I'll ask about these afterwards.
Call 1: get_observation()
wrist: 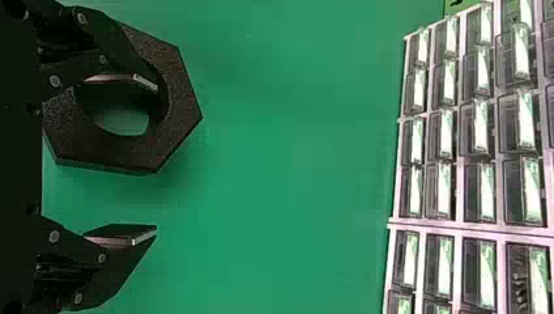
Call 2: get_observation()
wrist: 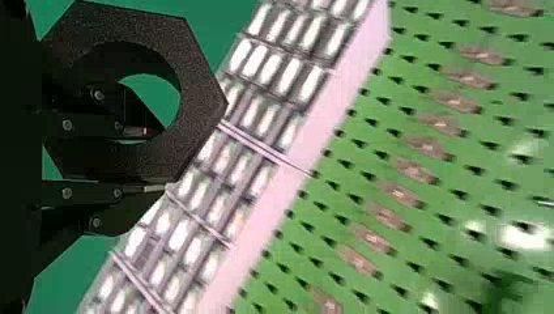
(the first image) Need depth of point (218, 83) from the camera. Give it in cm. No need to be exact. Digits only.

26

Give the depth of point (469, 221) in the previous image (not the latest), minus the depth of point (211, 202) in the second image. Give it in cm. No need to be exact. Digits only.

-16

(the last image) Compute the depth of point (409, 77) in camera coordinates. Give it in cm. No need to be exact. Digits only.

56

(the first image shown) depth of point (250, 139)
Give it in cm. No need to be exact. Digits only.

28

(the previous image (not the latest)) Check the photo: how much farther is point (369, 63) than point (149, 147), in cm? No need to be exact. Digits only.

23

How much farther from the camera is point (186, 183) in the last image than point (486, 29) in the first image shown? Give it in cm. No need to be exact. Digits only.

13

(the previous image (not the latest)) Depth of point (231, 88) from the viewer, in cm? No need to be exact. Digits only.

27

